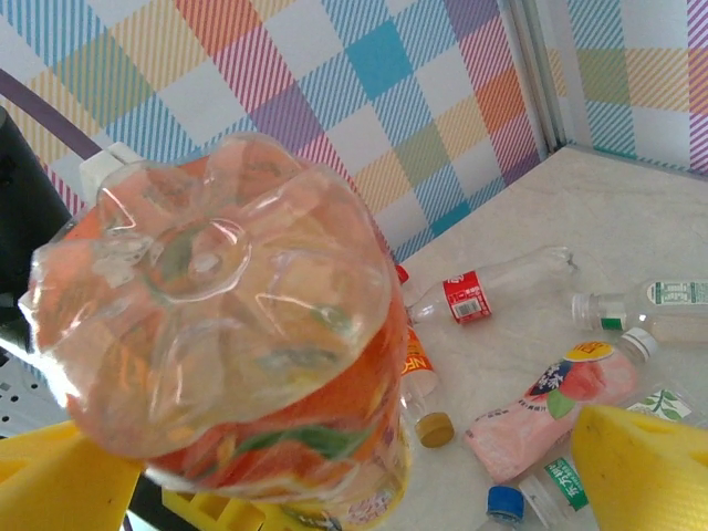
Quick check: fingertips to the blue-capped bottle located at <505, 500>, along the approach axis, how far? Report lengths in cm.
18.4 centimeters

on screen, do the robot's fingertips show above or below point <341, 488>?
Above

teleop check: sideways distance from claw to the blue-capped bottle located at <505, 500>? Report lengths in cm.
Right: 13.6 centimeters

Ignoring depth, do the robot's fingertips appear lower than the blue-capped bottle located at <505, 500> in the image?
No

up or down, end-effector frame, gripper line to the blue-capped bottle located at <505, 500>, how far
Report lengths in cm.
Down: 28.2 centimeters

